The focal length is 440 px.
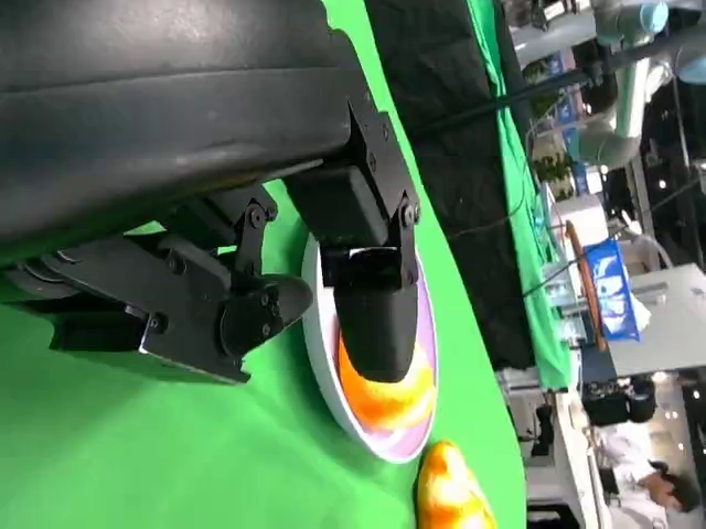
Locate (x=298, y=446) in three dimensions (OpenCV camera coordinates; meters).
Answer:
(-0.032, 0.095, 0.227)

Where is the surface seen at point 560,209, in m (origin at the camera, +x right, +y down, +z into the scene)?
(0.975, -0.273, 2.090)

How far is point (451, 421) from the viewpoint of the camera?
1.484 feet

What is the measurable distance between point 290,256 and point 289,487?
4.93 inches

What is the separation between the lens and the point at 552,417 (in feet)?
3.640

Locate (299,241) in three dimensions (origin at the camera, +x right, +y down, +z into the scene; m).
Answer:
(-0.037, -0.015, 0.272)

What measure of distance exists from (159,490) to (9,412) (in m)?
0.058

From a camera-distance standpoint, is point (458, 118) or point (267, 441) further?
point (458, 118)

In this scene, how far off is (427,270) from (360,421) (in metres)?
0.256

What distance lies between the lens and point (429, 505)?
324mm

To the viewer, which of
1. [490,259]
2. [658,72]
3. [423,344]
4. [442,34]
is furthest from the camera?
[658,72]

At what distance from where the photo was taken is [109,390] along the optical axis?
0.477 feet

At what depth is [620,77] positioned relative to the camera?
1.295 meters

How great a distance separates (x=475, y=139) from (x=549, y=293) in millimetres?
397

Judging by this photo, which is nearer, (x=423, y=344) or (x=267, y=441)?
(x=267, y=441)

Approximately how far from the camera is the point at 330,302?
11.12 inches

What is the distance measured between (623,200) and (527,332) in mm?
4878

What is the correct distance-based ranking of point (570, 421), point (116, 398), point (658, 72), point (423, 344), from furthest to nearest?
point (658, 72) > point (570, 421) > point (423, 344) > point (116, 398)

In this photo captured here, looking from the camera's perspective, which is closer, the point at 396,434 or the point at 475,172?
the point at 396,434

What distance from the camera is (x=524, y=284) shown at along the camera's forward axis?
3.090ft

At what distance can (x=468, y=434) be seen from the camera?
1.613 feet

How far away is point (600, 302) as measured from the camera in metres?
1.005

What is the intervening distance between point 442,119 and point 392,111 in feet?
1.282
